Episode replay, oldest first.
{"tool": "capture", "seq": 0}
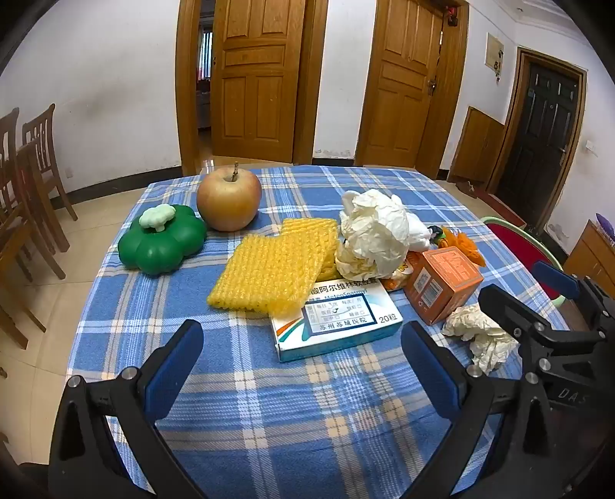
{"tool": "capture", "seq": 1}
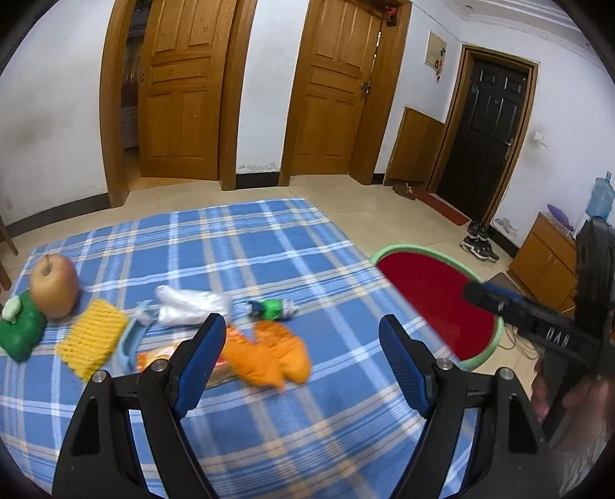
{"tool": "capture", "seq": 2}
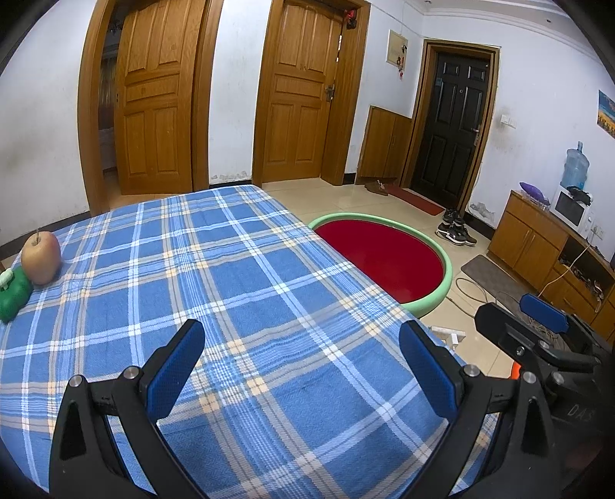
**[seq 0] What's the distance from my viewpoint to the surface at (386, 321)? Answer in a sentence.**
From where the picture was taken, the surface at (386, 321) is about 148 millimetres away.

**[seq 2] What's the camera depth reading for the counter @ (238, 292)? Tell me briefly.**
The counter @ (238, 292) sits 222 millimetres from the camera.

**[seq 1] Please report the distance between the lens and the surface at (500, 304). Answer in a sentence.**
In camera coordinates, the surface at (500, 304) has a depth of 125 millimetres.

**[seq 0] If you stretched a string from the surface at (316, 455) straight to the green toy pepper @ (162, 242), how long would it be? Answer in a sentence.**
The 3D distance between the surface at (316, 455) and the green toy pepper @ (162, 242) comes to 197 millimetres.

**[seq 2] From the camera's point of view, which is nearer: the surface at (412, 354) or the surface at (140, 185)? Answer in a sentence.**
Between the surface at (412, 354) and the surface at (140, 185), the one closer to the camera is the surface at (412, 354).

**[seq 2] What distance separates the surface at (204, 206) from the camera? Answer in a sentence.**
Along the camera's viewing axis, the surface at (204, 206) is 369 millimetres out.

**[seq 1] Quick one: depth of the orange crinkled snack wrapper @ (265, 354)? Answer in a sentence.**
Measured from the camera, the orange crinkled snack wrapper @ (265, 354) is 154 millimetres away.

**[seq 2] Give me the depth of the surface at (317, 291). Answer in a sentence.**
Seen from the camera, the surface at (317, 291) lies at a depth of 237 millimetres.

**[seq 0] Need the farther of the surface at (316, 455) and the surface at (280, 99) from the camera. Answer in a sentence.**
Between the surface at (316, 455) and the surface at (280, 99), the greater distance from the camera belongs to the surface at (280, 99).

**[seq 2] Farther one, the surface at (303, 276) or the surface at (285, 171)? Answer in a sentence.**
Out of the surface at (303, 276) and the surface at (285, 171), the one further from the camera is the surface at (285, 171).

